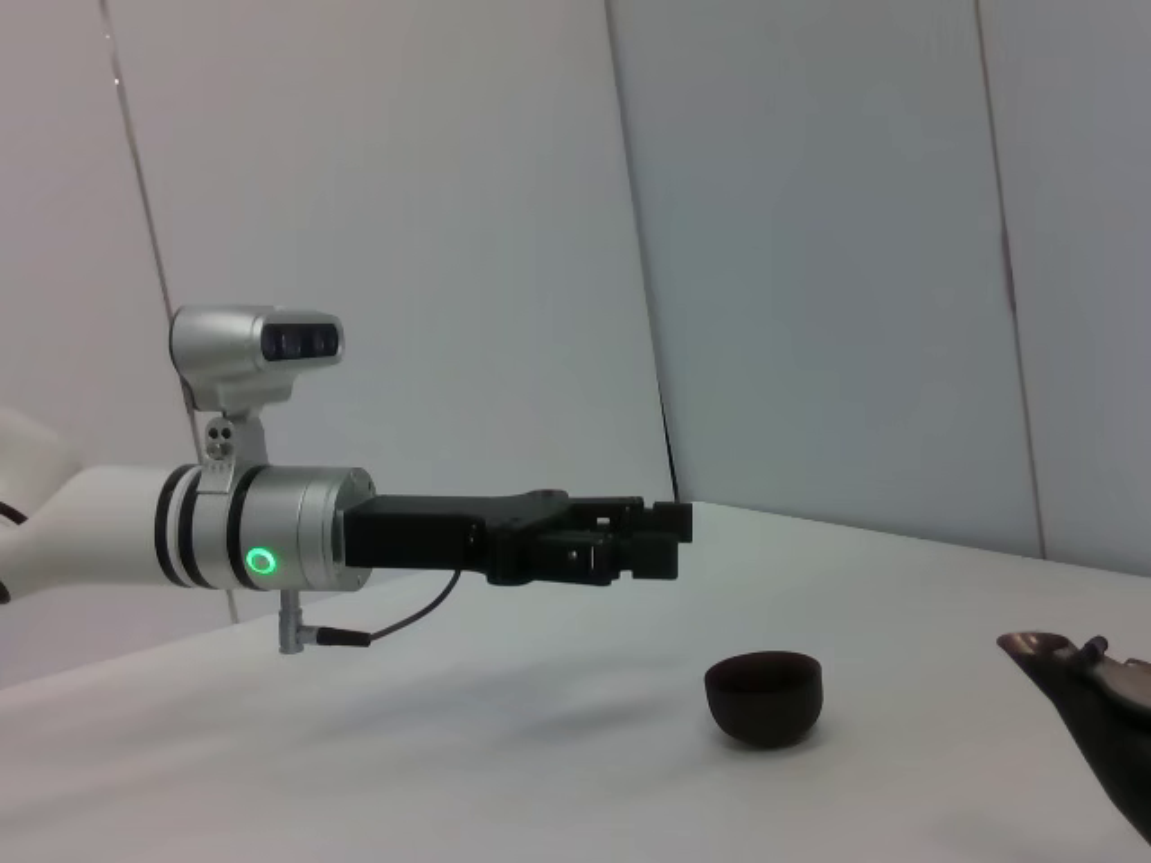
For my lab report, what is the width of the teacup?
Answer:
Roughly 0.050 meters.
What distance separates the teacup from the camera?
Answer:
Roughly 0.463 meters.
